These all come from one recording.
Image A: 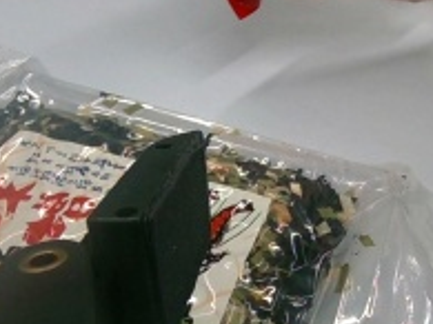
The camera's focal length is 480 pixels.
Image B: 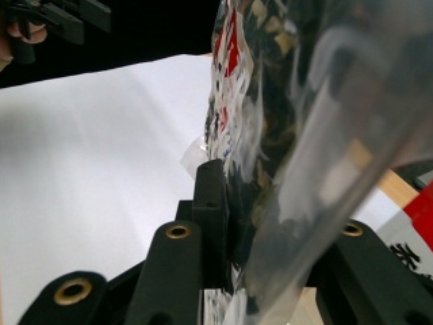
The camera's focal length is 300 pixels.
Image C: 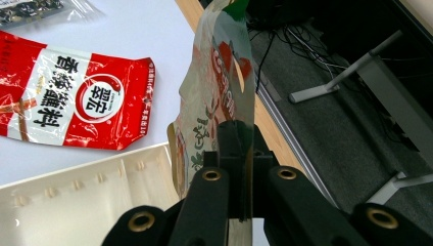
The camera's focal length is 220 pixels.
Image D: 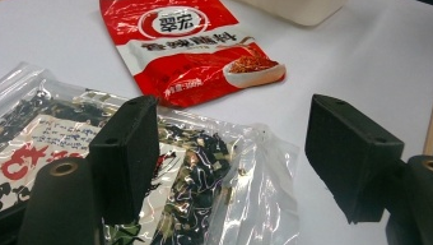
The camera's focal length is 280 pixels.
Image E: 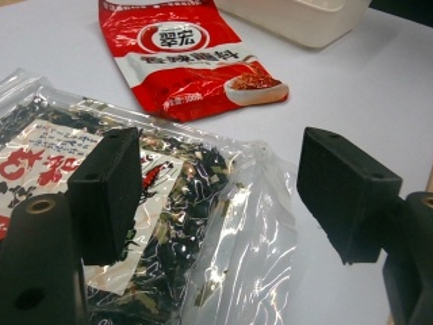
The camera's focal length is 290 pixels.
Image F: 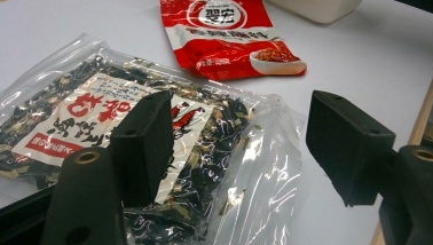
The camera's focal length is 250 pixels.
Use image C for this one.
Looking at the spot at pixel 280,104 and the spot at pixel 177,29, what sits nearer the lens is the spot at pixel 177,29.
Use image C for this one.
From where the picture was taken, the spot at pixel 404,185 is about 1357 millimeters away.
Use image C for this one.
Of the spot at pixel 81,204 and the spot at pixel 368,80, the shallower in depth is the spot at pixel 81,204.
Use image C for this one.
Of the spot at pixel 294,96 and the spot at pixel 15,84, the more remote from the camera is the spot at pixel 294,96.
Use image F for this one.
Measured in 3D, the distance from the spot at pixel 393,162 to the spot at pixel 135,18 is 353 millimeters.
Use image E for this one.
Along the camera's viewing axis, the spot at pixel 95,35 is 336 millimeters out.
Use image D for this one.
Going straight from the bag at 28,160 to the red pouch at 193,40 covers 204 millimeters.
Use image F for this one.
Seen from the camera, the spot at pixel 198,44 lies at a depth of 277 millimeters.
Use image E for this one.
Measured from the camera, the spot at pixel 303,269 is 182 millimeters away.
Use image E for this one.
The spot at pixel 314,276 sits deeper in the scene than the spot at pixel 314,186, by 77 millimeters.
